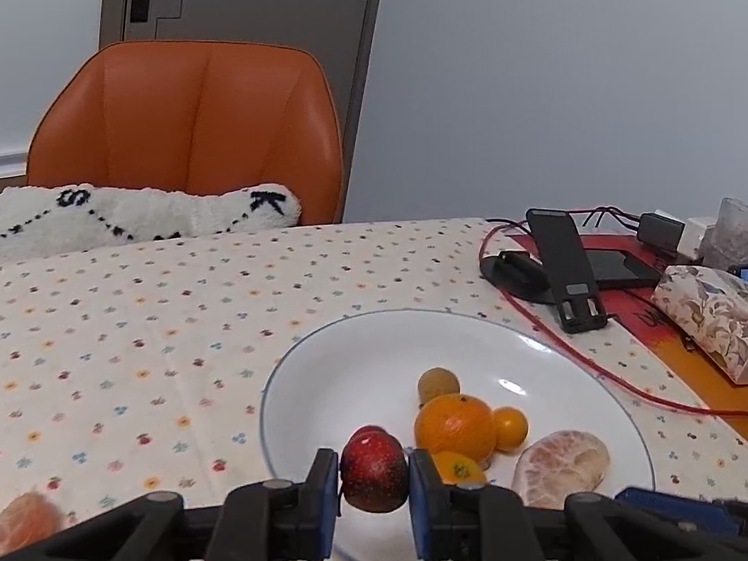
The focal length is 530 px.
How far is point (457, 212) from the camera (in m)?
1.413
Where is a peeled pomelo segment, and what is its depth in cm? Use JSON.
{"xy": [28, 520], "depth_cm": 18.3}
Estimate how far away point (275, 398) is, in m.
0.257
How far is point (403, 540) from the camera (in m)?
0.237
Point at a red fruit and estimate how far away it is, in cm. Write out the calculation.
Position in the image: (376, 478)
Edges: (374, 427), (374, 512)
Size in the image = 512 - 427 = 85 px
True size: about 2.6 cm
Distance = focal length * true size / size in the image = 530 * 2.6 / 85 = 16.2 cm
